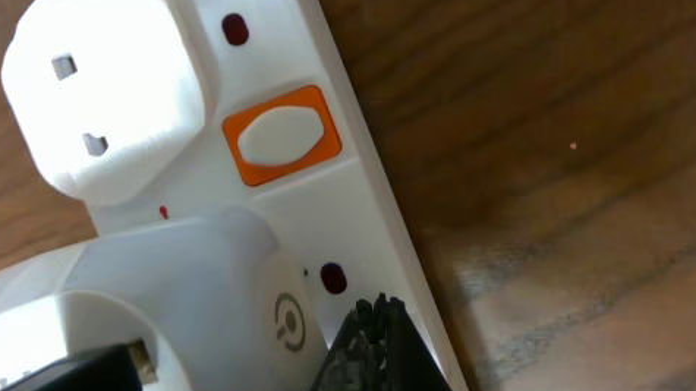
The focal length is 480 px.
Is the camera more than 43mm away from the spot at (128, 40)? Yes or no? Yes
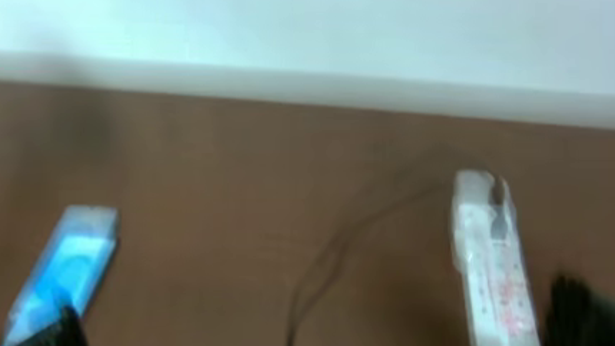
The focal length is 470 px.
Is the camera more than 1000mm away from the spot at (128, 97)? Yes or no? No
